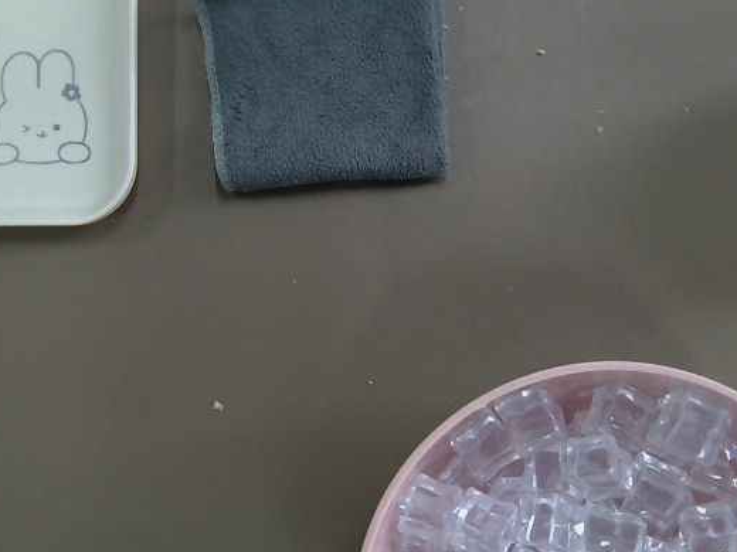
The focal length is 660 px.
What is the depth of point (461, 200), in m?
0.352
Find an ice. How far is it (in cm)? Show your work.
Location: (688, 426)
Opposite edges: (660, 416), (716, 443)
Apparent size = √((716 − 660)² + (443 − 416)²) = 62 px
True size ≈ 2.5 cm
Depth = focal length × true size / apparent size = 660 × 2.5 / 62 = 26.6 cm
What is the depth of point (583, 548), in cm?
28.4
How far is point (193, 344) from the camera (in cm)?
35.9
